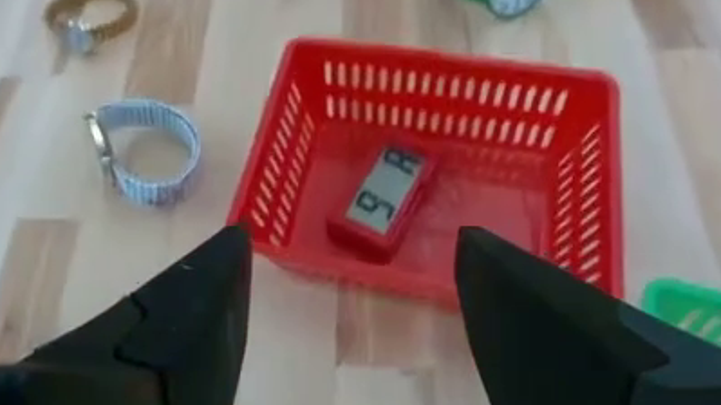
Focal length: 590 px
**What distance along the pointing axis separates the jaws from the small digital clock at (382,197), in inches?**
6.5

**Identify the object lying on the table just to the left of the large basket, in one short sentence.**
It is a wristwatch with a light blue band.

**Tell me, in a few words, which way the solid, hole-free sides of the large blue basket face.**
The large basket is red, with slotted sides.

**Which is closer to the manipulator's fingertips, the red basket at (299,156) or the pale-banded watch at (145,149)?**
red basket

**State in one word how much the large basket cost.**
Unknown

